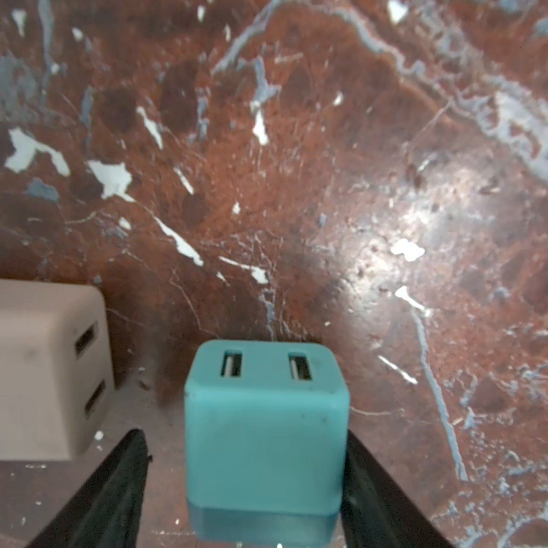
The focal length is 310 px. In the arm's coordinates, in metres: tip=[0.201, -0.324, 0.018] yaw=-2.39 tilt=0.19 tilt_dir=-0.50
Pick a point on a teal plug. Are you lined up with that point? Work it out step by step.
Teal plug: at (266, 436)
Going straight down, the gripper lands at: (238, 450)
Offset right in the image: about 0.007 m
Offset up in the image: about 0.021 m
Image right, in the arm's axes = (cos(yaw), sin(yaw)) = (cos(-2.39), sin(-2.39)) = (-0.731, -0.683)
Image up, in the arm's axes = (-sin(yaw), cos(yaw)) = (0.683, -0.731)
Move = offset right * image right + offset up * image up = 0.007 * (-0.731, -0.683) + 0.021 * (0.683, -0.731) = (0.009, -0.020) m
New position = tip + move = (0.201, -0.324) + (0.009, -0.020) = (0.210, -0.344) m
Length of the move = sqrt(0.009^2 + (-0.020)^2) = 0.022 m
Lined up (within 0.02 m)? 0.022 >= 0.02, so no
